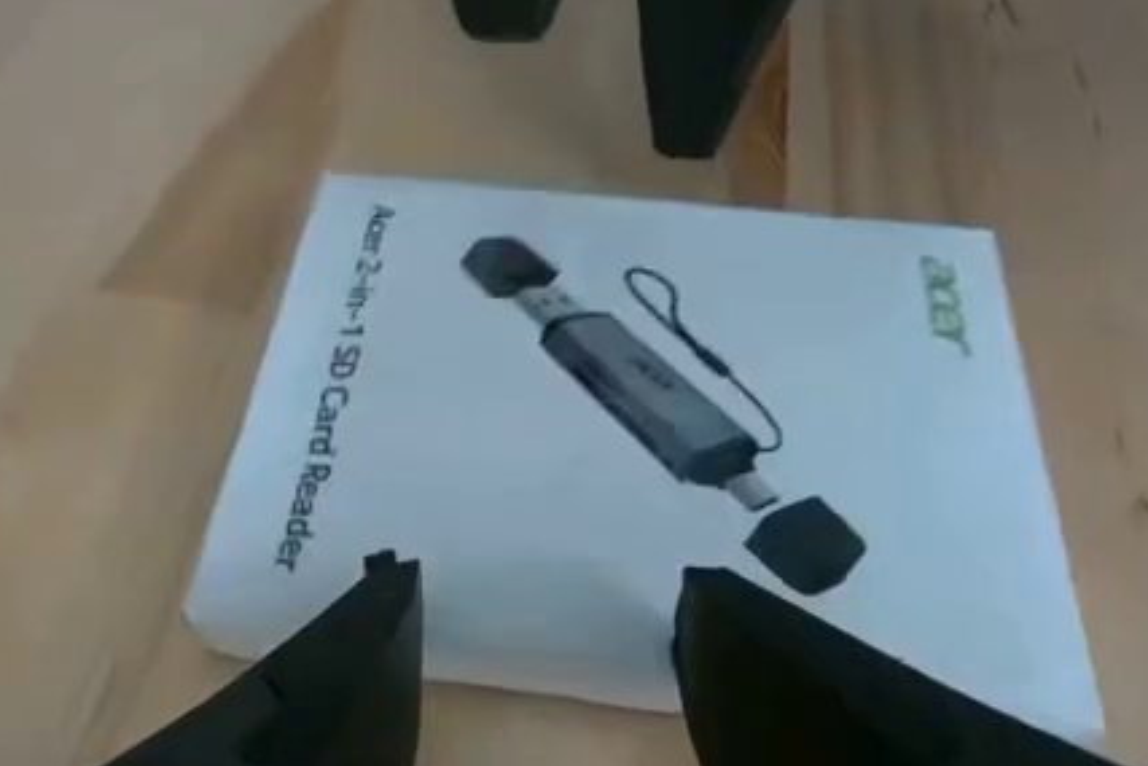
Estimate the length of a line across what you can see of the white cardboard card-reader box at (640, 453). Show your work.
True span ≈ 12.1 cm
Opposite edges: (249, 419), (1050, 490)
Apparent span = √((1050 - 249)² + (490 - 419)²) = 804 px
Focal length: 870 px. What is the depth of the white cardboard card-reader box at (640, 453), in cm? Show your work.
Depth = focal length × true span / apparent span = 870 × 12.1 / 804 = 13.1 cm
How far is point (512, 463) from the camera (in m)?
0.132
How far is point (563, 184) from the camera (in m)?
0.173
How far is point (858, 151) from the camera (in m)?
0.178
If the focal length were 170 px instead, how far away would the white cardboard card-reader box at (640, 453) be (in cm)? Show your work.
Depth = focal length × true span / apparent span = 170 × 12.1 / 804 = 2.6 cm
